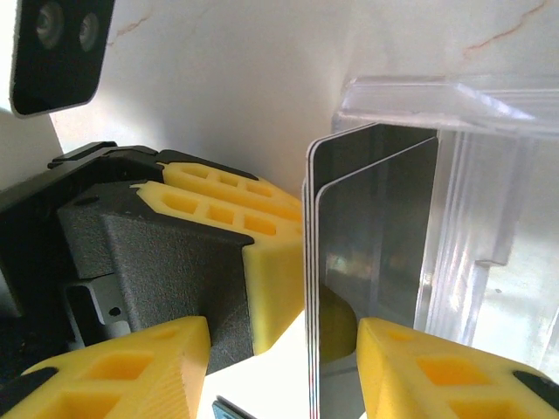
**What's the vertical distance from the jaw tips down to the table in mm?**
~53 millimetres.

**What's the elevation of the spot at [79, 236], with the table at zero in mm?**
~77 millimetres.

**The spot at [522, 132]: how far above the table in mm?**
~0 millimetres.

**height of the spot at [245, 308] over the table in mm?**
~58 millimetres.

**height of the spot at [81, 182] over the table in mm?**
~64 millimetres.

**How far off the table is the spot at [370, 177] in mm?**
~33 millimetres.

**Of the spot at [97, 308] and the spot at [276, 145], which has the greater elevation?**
The spot at [97, 308].

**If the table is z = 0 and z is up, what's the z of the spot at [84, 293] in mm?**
~79 millimetres.

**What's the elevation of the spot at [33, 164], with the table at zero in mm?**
~68 millimetres.

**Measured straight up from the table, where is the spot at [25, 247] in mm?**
~88 millimetres.

